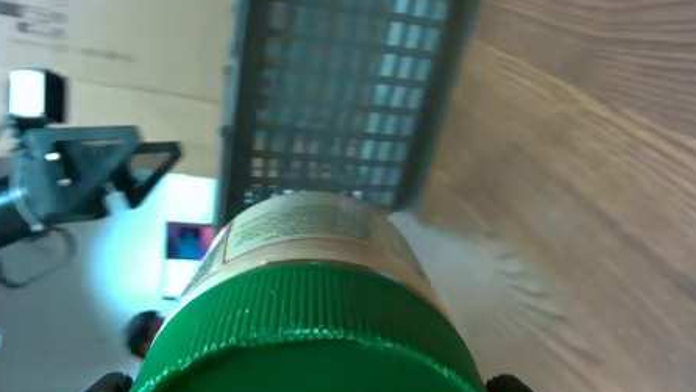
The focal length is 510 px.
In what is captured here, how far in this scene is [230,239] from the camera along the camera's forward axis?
0.11m

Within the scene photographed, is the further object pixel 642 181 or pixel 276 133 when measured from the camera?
pixel 276 133

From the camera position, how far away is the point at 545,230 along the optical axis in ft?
1.45

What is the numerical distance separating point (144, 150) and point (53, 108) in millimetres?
82

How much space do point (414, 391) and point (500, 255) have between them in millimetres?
446

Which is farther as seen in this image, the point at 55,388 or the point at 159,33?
the point at 55,388

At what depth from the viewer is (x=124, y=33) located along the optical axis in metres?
1.02

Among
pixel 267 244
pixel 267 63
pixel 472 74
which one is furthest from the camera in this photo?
pixel 472 74

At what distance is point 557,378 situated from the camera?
405mm

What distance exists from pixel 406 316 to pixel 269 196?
1.883 ft

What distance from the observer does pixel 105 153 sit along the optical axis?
40.2 centimetres

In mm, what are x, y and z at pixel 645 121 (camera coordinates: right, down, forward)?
(204, -51, 357)

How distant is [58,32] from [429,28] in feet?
2.61

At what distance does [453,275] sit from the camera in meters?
0.59

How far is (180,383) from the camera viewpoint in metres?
0.07

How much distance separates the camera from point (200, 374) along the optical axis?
75 mm

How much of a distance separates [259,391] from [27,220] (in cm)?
41.8

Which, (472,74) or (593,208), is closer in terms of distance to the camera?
(593,208)

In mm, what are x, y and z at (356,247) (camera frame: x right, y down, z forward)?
(2, 11, 106)

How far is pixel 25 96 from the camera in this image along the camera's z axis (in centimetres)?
40.7

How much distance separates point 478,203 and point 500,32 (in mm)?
184

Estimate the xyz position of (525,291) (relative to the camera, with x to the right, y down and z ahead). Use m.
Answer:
(0.159, 0.086, 0.458)

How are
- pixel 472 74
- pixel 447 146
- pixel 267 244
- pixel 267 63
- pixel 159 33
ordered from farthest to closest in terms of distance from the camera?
pixel 159 33, pixel 447 146, pixel 472 74, pixel 267 63, pixel 267 244
